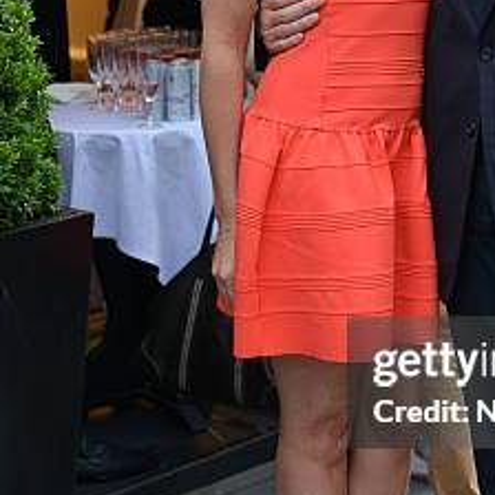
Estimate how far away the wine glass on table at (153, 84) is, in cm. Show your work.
Edges: (153, 53), (153, 124)
Physical size ≈ 18.9 cm
Apparent size = 124 − 53 = 71 px
Focal length ≈ 1620 px
Depth = focal length × physical size ÷ apparent size = 1620 × 18.9 ÷ 71 = 431.2 cm
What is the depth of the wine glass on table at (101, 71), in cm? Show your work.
Edges: (104, 33), (105, 107)
Physical size ≈ 20.2 cm
Apparent size = √((105 − 104)² + (107 − 33)²) = 74 px
Depth = focal length × physical size ÷ apparent size = 1620 × 20.2 ÷ 74 = 442.2 cm
